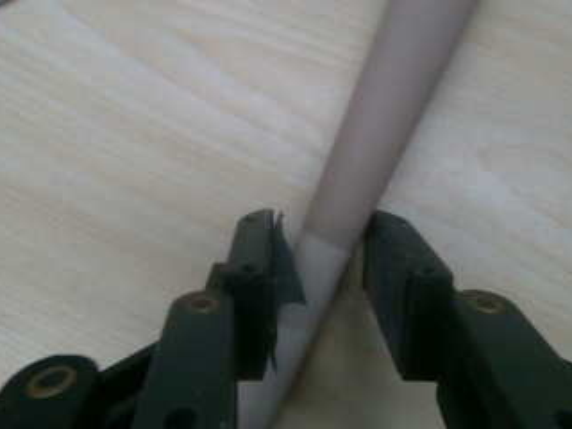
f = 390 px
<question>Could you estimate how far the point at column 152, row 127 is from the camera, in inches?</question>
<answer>4.9 inches</answer>
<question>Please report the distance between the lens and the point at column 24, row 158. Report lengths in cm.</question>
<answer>12.7 centimeters</answer>
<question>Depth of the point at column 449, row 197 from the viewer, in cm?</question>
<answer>11.6 centimeters</answer>
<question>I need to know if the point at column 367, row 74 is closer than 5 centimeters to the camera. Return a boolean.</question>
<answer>false</answer>
